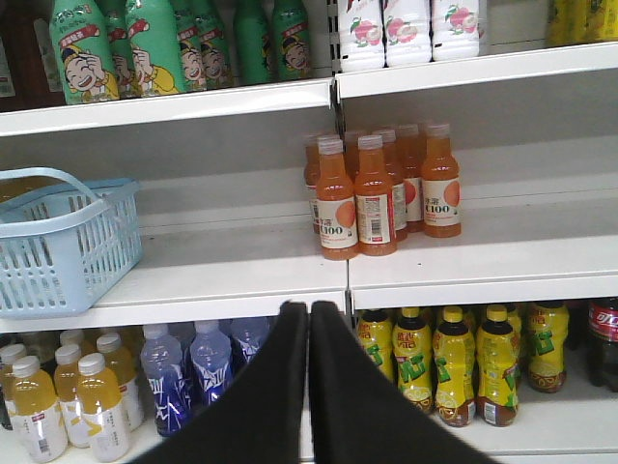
depth of the surface at (384, 256)
Answer in cm. Leave out the unit.
78.3
Using depth, how far is the surface at (238, 38) from the surface at (527, 408)? Answer in cm. Leave out the unit.
83.0
Check: the surface at (527, 408) nearer than 40 centimeters to camera? Answer yes or no.
No.
